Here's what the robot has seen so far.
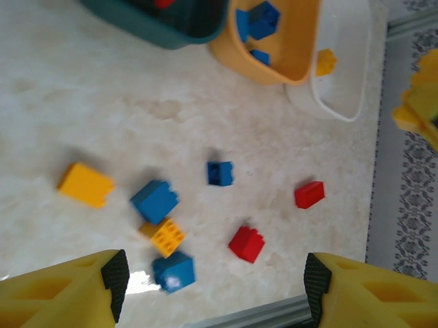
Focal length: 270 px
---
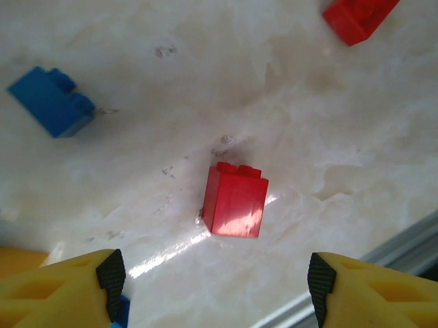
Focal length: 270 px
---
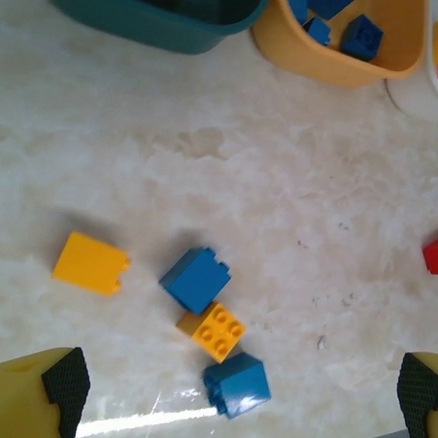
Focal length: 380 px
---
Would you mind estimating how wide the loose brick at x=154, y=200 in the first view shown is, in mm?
43 mm
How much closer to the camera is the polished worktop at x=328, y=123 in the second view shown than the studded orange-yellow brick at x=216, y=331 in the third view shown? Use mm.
69 mm
